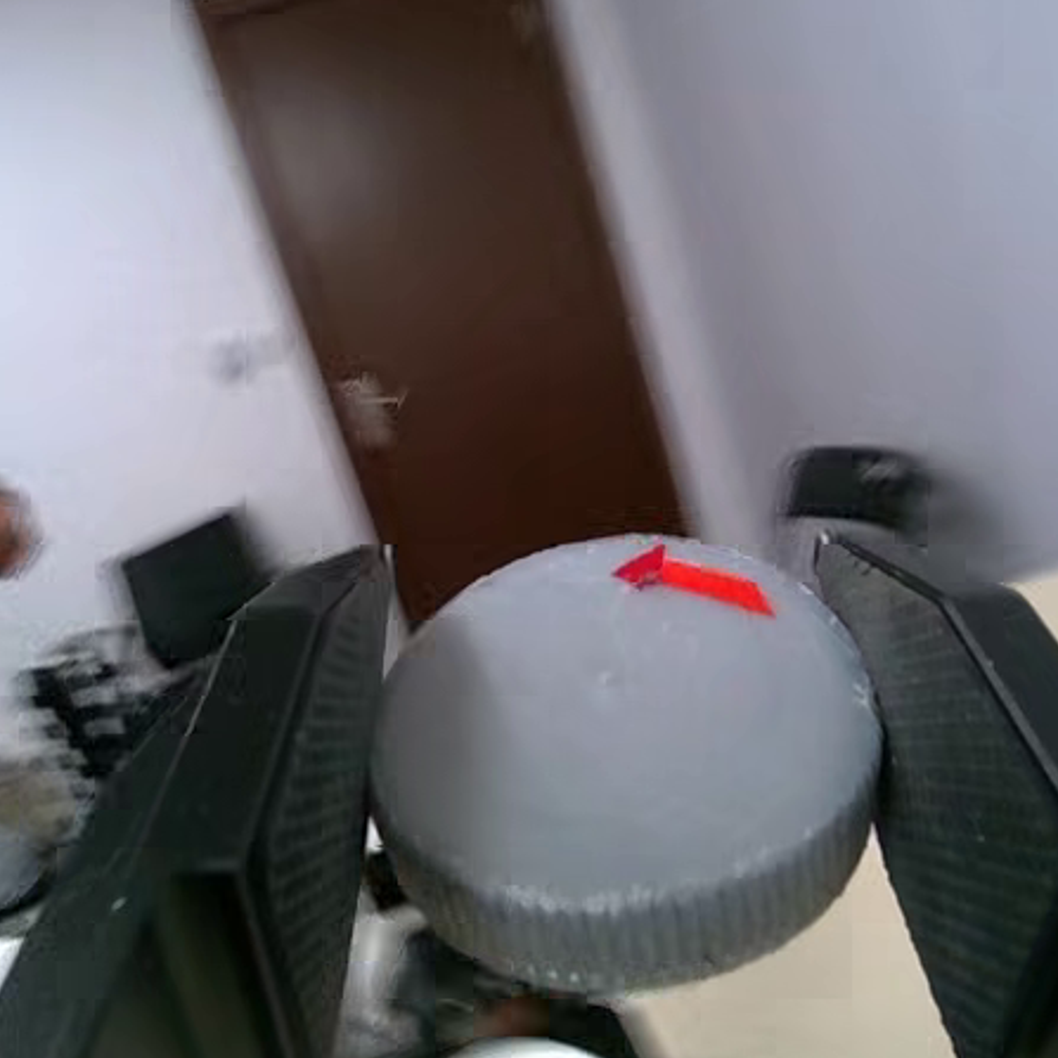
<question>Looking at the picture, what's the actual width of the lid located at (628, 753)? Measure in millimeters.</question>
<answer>45 mm</answer>
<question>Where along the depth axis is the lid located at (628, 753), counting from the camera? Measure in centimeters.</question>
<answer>8.1 cm</answer>
